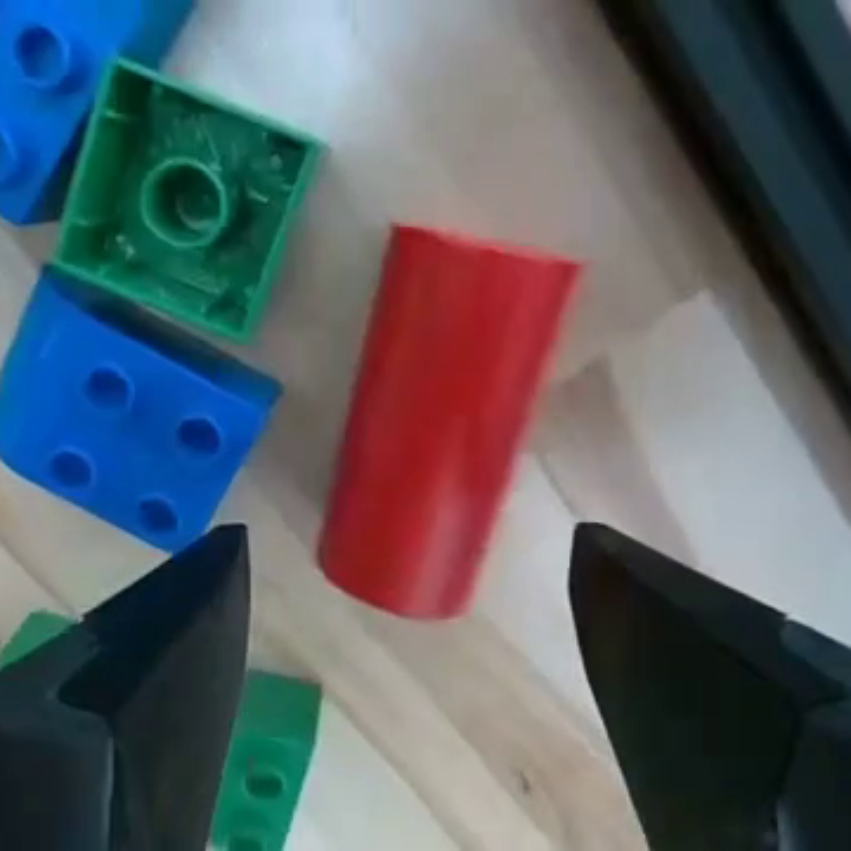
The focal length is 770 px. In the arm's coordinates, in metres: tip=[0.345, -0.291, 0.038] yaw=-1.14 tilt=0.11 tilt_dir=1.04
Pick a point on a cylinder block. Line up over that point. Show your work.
Cylinder block: at (443, 414)
Where the gripper would land: (407, 528)
Offset right in the image ≈ 0.005 m
Offset up in the image ≈ 0.019 m
Image right, in the arm's axes = (cos(yaw), sin(yaw)) = (cos(-1.14), sin(-1.14)) = (0.418, -0.909)
Image up, in the arm's axes = (-sin(yaw), cos(yaw)) = (0.909, 0.418)
Move = offset right × image right + offset up × image up = 0.005 × (0.418, -0.909) + 0.019 × (0.909, 0.418) = (0.019, 0.003) m
Target = tip + move = (0.345, -0.291) + (0.019, 0.003) = (0.364, -0.288) m
Distance to move = √(0.019² + 0.003²) = 0.019 m
Lined up before moving (within 0.02 m)? 0.019 < 0.02, so yes
